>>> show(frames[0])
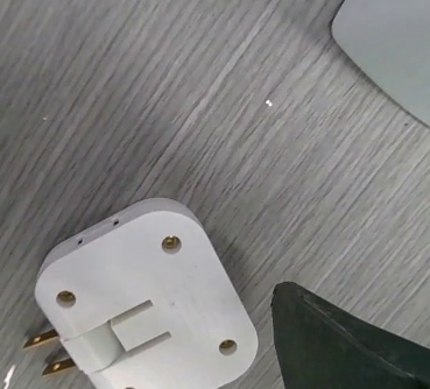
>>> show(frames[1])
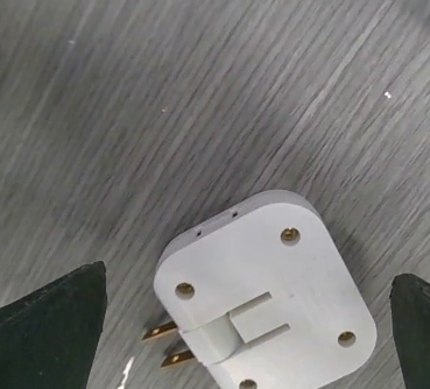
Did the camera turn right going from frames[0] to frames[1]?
No
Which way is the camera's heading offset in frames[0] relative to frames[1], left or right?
Right
